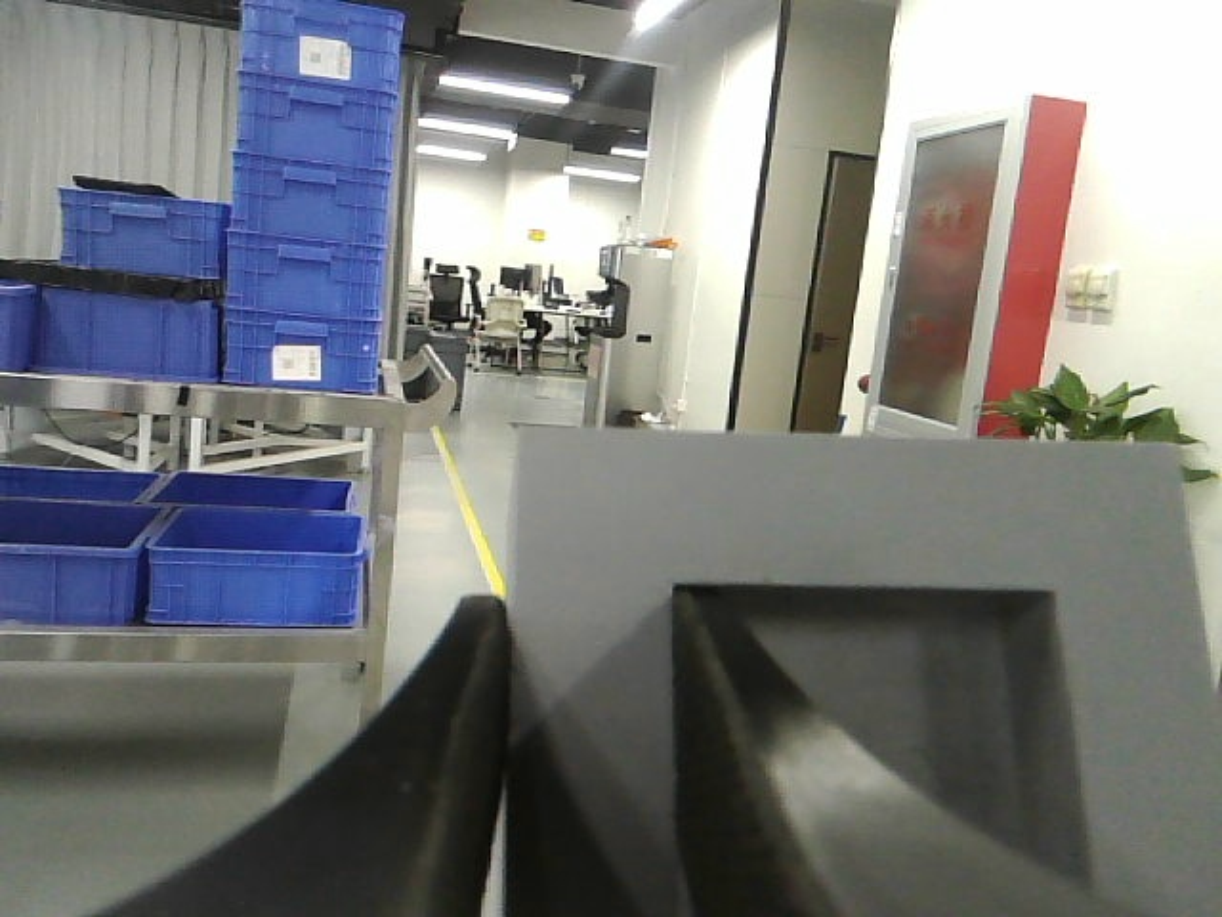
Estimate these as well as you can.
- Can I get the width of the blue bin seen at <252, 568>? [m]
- 0.40 m
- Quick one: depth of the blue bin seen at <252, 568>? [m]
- 1.91 m
